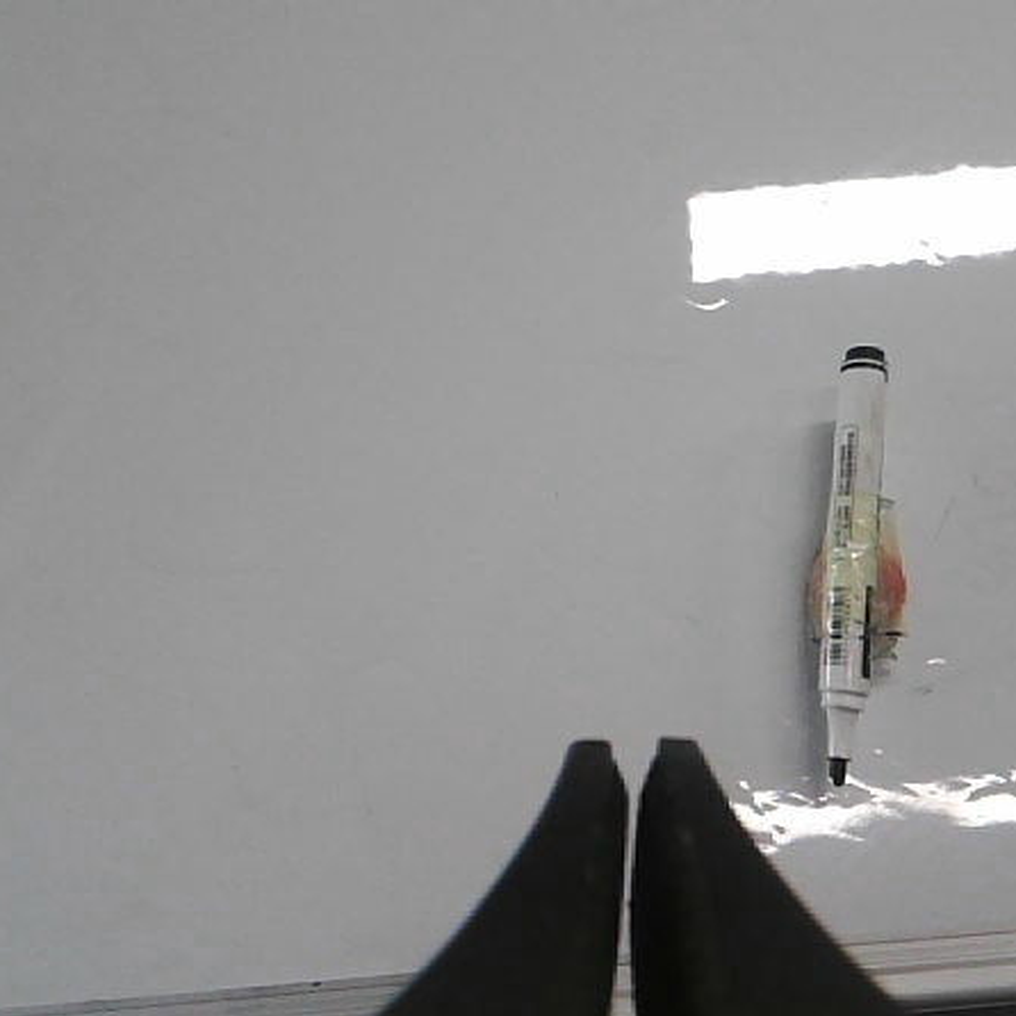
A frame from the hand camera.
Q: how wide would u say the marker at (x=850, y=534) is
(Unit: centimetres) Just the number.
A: 1.6
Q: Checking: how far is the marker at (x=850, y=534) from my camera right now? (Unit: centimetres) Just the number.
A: 34.1
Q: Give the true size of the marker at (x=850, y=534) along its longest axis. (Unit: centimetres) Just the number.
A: 13.5
